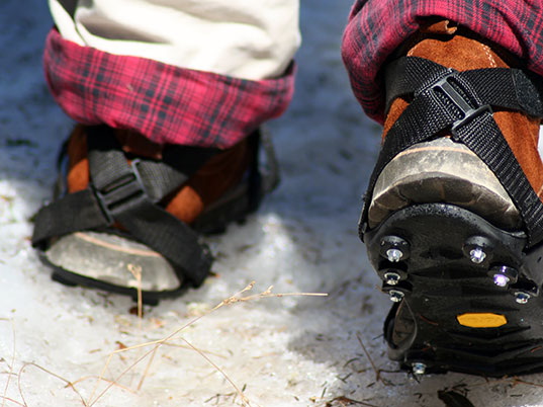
Operator: Length of the straight line joining the red plaid pant cuff near column 159, row 95 and the black rubber traction device near column 473, row 293?
Robot: 28.4 centimeters.
Operator: Figure out the length of the red plaid pant cuff near column 159, row 95.
Robot: 16.7 centimeters.
Operator: Judging from the image, how far is the brown leather boot near column 468, row 236 from the black webbing strap near column 466, row 126?
Robot: 6.5 centimeters.
